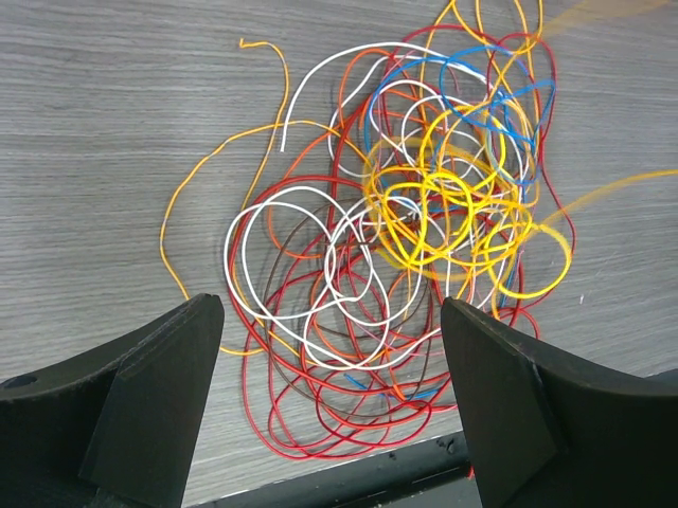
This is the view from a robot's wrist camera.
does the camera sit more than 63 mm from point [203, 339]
yep
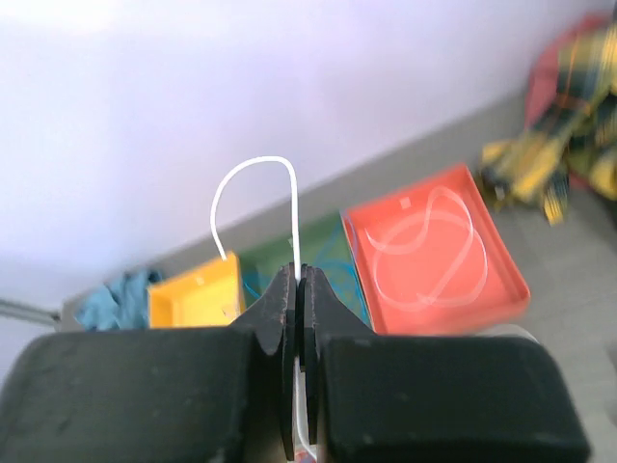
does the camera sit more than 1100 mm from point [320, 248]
nope
